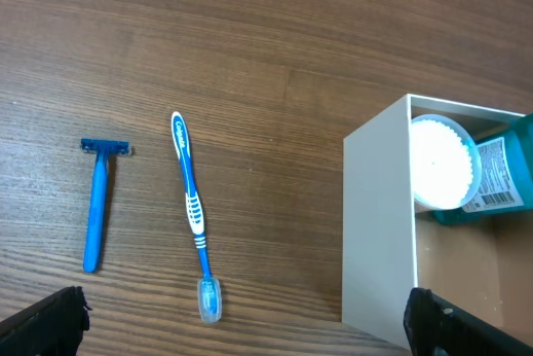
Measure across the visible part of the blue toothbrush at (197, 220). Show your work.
Physical size ~ 18.3 cm
Endpoints: (181, 115), (213, 321)
Size in pixels = sqrt((213 - 181)**2 + (321 - 115)**2) = 208 px
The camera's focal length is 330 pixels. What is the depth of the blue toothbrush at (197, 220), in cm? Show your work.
Depth = focal length * physical size / size in pixels = 330 * 18.3 / 208 = 29.0 cm
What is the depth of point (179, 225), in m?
0.299
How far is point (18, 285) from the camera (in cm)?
26.4
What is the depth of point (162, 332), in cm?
27.8
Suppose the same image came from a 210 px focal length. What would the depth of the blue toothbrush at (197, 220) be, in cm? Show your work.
Depth = focal length * physical size / size in pixels = 210 * 18.3 / 208 = 18.5 cm
